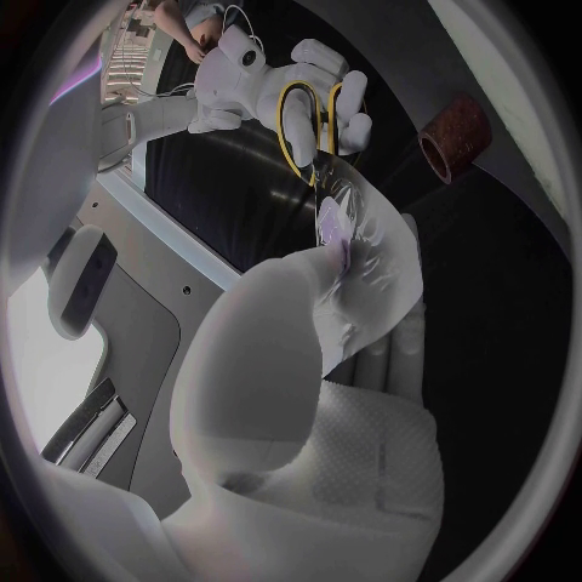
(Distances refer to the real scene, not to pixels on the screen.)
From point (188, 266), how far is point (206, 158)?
731 mm

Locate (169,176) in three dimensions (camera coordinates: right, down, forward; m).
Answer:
(-1.016, -0.758, 1.015)

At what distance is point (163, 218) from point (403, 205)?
185.4 cm

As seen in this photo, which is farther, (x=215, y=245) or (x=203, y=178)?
(x=215, y=245)

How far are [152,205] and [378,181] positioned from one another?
6.123 feet

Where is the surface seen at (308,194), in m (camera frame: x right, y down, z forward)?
(0.111, -0.519, 1.037)

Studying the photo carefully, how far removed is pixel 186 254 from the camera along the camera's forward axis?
1274mm

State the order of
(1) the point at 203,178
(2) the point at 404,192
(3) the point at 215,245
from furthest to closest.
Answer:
(3) the point at 215,245
(1) the point at 203,178
(2) the point at 404,192

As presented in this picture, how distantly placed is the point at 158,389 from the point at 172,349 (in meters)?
0.27

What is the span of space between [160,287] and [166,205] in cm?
61.8

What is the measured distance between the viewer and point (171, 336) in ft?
3.45

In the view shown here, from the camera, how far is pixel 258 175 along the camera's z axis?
99.6 cm

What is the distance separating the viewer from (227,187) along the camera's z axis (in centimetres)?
106.5

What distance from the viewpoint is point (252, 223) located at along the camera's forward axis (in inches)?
48.15

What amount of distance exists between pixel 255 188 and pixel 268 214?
181 mm

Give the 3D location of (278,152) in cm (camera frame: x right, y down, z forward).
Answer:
(-8.6, -69.0, 88.8)

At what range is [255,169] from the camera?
38.39 inches

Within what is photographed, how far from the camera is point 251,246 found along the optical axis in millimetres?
1353

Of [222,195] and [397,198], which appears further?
[222,195]

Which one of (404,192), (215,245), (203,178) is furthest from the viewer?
(215,245)

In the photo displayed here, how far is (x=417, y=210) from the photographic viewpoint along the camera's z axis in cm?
59.4

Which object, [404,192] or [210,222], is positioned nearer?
[404,192]

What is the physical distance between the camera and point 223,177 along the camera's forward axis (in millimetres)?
1021
